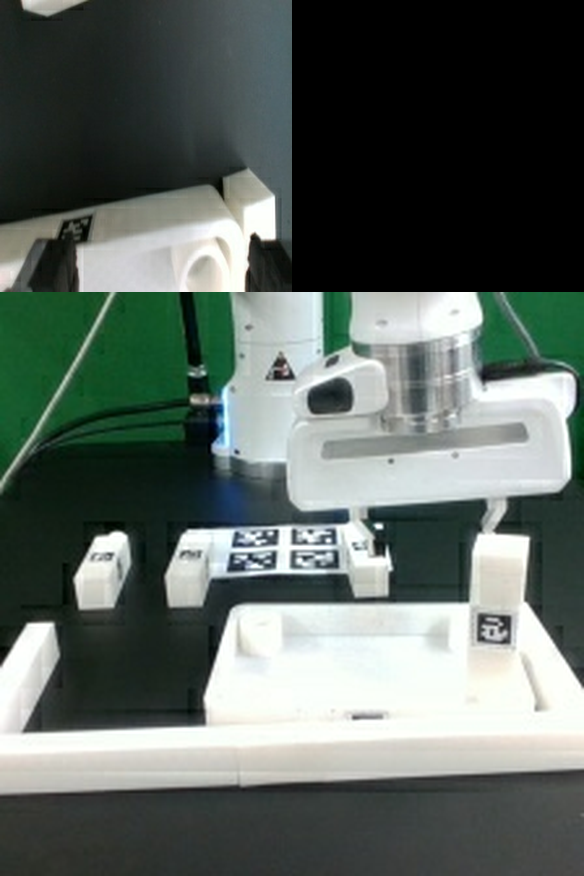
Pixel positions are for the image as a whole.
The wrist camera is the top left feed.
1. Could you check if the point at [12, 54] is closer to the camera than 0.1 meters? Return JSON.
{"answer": false}
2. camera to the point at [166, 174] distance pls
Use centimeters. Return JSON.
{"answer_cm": 15.4}
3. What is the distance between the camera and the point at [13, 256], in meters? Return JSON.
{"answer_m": 0.127}
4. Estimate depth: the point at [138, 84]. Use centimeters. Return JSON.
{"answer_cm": 14.3}
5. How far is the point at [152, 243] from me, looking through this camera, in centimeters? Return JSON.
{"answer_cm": 12.7}
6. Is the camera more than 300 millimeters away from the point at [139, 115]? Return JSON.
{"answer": false}
